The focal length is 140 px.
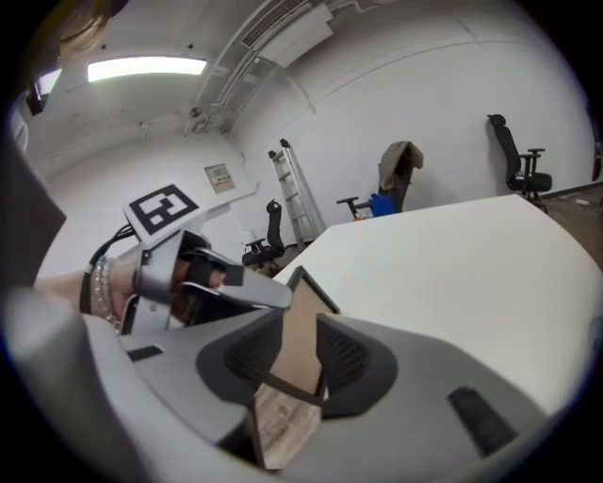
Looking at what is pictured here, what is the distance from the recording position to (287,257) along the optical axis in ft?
8.664

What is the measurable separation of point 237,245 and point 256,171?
4.990 feet

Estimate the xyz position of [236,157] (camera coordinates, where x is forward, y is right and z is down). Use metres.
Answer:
(2.569, -1.346, -1.704)

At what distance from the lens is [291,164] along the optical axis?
2046 mm

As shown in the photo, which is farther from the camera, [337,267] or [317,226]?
[317,226]

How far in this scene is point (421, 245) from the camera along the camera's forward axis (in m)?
0.279

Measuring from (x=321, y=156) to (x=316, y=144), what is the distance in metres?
0.193

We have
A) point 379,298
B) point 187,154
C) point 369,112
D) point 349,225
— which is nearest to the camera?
point 379,298

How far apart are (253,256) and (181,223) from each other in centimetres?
183.4

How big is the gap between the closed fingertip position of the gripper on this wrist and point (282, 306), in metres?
0.028

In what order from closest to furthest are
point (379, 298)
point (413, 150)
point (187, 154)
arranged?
1. point (379, 298)
2. point (413, 150)
3. point (187, 154)

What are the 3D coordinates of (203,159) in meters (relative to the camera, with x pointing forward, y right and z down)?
(2.065, -1.754, -1.423)

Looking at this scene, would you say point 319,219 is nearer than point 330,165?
No

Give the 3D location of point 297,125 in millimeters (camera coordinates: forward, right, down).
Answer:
(1855, -57, -1743)

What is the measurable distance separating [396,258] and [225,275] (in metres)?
0.332

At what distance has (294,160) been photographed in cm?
212.3

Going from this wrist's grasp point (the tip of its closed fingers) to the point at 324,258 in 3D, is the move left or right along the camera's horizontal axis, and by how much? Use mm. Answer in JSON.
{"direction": "right", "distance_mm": 83}

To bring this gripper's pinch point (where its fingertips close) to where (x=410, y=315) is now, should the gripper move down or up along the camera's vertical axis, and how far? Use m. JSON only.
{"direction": "down", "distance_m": 0.058}

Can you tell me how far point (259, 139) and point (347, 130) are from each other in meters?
1.594

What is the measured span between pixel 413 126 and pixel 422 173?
573 mm

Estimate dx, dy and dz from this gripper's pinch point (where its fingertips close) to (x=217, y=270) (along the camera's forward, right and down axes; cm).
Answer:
(1.2, -7.0, -2.5)

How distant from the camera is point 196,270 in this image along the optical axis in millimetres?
108

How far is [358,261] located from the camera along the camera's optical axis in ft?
1.154

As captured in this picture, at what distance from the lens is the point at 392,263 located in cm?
28.3

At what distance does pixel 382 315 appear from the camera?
188mm

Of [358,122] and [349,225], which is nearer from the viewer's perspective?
[349,225]

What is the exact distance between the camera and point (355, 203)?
2001mm
